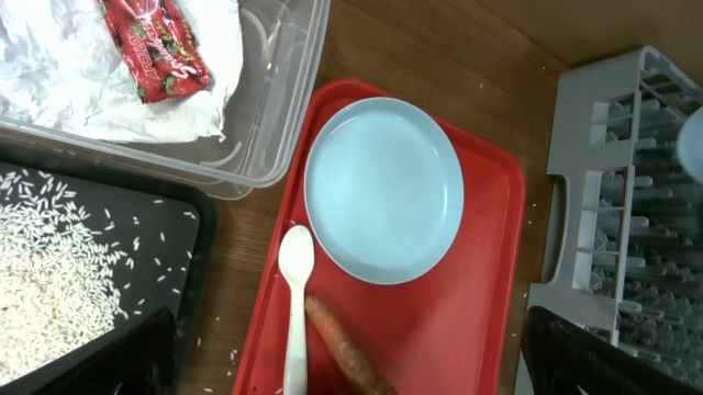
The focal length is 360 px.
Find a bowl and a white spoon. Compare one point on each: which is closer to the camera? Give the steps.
Bowl: pixel (385, 181), depth: about 37.2 cm
White spoon: pixel (297, 252), depth: about 32.0 cm
Comparison: 32.0 < 37.2
Closer: white spoon
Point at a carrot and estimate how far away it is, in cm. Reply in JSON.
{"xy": [365, 372], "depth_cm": 32.4}
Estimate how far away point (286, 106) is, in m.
0.314
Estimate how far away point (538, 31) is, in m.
0.477
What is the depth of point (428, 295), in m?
0.393
